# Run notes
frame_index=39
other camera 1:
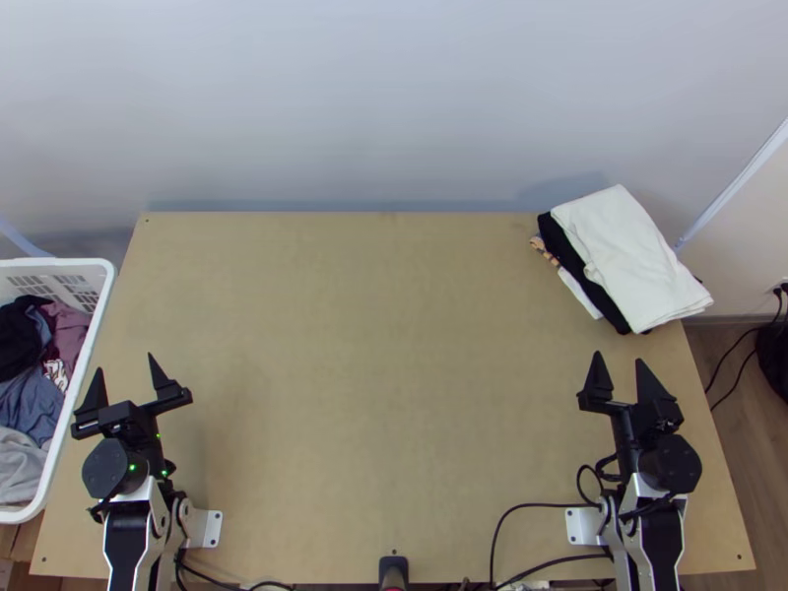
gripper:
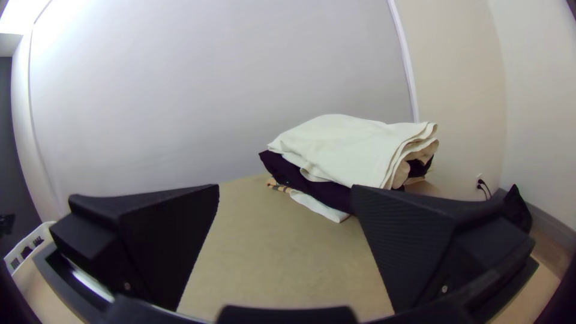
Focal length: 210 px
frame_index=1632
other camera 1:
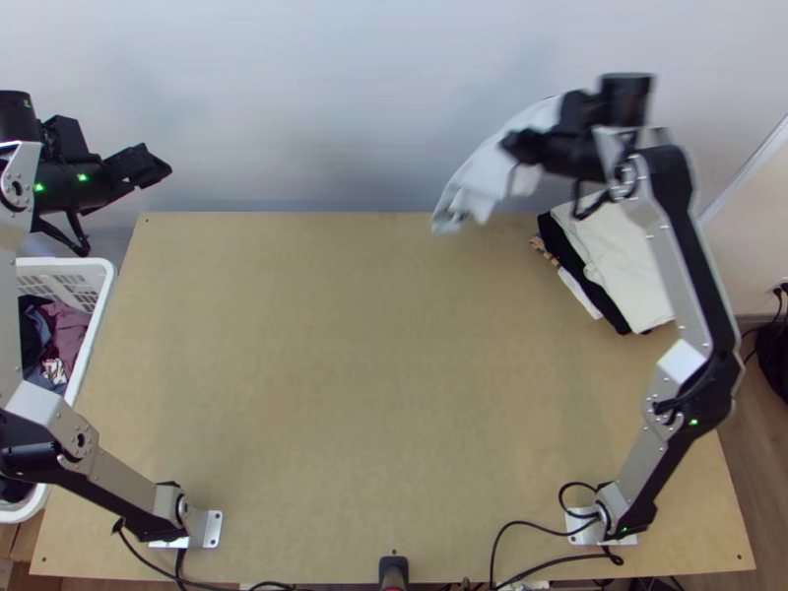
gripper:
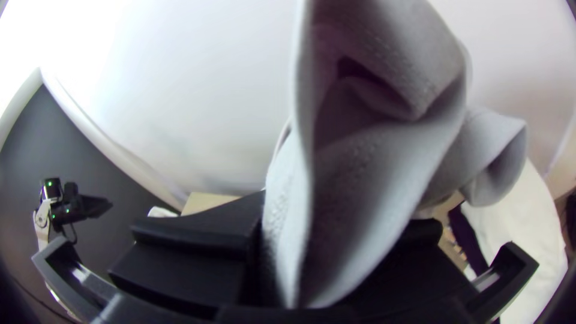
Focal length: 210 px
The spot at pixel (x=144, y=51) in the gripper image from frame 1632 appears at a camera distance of 36.1 centimeters.
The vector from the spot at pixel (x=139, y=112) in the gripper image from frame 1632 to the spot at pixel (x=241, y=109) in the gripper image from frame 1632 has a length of 41.3 centimeters.
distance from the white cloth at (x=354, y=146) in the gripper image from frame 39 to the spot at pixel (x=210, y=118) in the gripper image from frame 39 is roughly 47.3 centimeters
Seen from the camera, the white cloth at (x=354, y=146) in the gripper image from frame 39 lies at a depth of 28.9 centimeters.
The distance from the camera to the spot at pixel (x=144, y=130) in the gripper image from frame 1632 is 64.6 centimeters.
